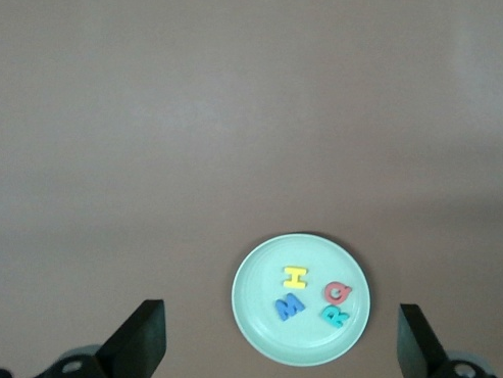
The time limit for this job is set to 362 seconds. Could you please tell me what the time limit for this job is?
The time limit for this job is 362 seconds.
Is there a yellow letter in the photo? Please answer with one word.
Yes
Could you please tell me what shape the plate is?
The plate is round.
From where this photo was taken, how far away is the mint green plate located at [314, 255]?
About 57.8 cm
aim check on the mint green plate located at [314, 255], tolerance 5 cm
No
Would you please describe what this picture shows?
A mint green plate holding four colourful letter-shaped pieces sits on a plain greyish-brown surface, with two dark gripper fingers at the bottom edge of the view.
